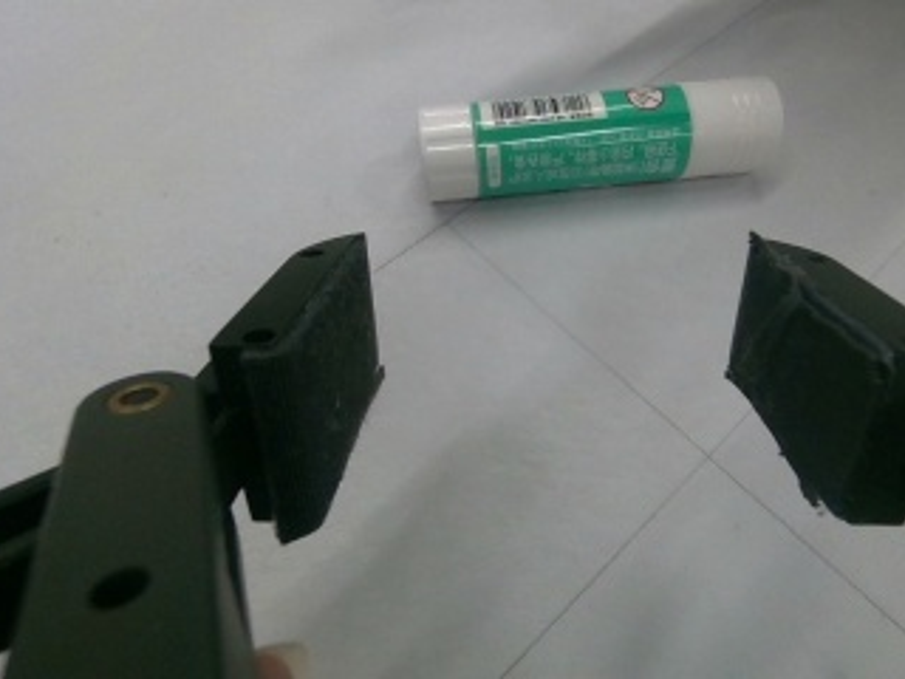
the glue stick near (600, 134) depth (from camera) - 158 mm.
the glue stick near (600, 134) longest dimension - 95 mm.
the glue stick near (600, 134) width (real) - 24 mm.
